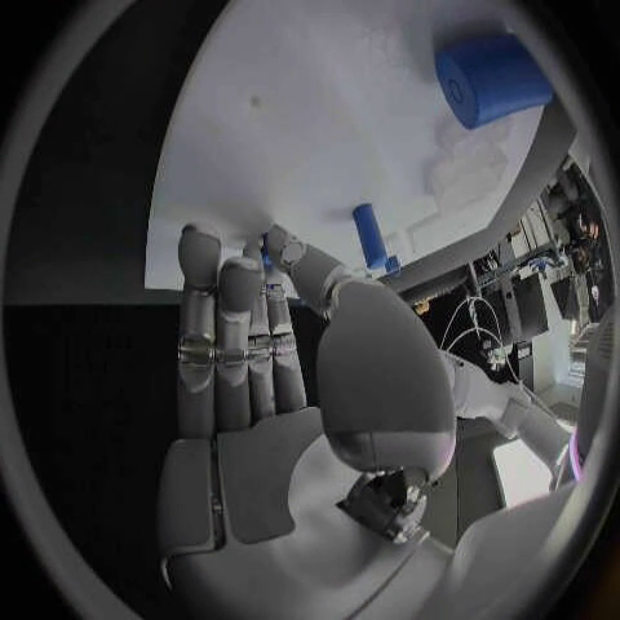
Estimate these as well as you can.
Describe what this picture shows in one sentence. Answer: A grey robot hand reaches toward the edge of a white table with blue objects on it, with a cluttered room off to the right.
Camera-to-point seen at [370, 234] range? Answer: 11.3 centimeters
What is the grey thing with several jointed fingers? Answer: A robot hand
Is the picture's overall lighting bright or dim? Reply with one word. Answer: Dim
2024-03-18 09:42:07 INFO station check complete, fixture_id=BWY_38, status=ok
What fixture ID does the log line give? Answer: The fixture ID is BWY_38.
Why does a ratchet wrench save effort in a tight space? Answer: It lets you swing the handle back without taking the wrench off the fastener.
